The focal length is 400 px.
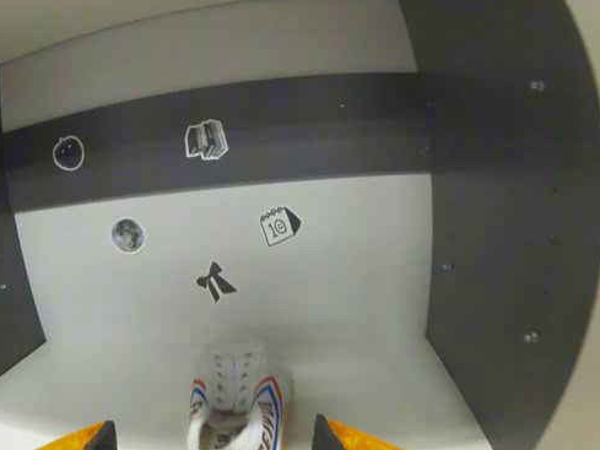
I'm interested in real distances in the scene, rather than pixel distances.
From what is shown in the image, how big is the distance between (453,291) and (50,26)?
50.9 cm

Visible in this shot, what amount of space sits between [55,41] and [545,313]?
0.537 m

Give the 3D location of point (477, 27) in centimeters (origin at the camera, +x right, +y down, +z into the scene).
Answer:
(13.4, -15.7, 22.0)

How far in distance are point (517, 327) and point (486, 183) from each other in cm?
11.9

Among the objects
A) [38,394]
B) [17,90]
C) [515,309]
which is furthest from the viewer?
[17,90]

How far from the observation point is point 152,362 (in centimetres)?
38.4

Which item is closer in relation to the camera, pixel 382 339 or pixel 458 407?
pixel 458 407

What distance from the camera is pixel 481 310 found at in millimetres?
288

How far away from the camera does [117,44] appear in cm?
36.2

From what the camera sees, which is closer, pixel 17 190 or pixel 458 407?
pixel 458 407

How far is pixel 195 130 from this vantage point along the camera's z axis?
0.382 meters

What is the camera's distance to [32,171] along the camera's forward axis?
379 mm

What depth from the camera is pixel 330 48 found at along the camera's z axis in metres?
0.372

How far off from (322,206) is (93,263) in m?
0.267

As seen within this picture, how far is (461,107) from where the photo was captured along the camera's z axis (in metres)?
0.292

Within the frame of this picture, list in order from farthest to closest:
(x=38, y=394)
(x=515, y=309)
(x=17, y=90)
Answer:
1. (x=17, y=90)
2. (x=38, y=394)
3. (x=515, y=309)

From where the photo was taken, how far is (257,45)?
0.370 meters

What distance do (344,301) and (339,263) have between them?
4.9 centimetres

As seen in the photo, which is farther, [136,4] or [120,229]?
[120,229]

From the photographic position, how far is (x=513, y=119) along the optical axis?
21.3cm

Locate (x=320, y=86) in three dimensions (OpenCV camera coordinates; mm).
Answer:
(27, -160, 379)

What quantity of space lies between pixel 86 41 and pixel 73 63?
0.113 feet

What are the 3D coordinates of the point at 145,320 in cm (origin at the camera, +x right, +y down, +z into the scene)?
(-17.7, 12.6, 41.6)
